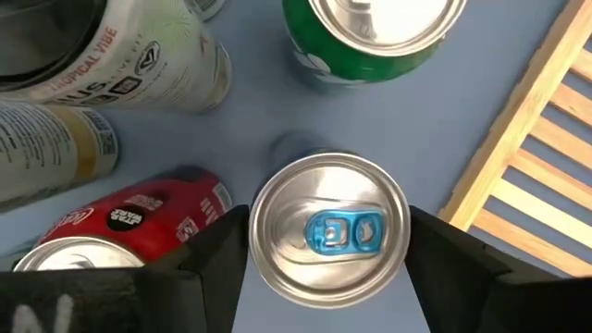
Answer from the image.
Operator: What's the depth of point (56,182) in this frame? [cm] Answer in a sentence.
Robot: Its depth is about 15.5cm.
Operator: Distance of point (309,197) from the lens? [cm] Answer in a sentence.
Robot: Point (309,197) sits about 9.6cm away.
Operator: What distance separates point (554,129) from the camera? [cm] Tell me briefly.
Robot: Maybe 22.1cm.
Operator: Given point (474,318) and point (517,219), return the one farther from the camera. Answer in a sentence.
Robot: Point (517,219) is the farther one.
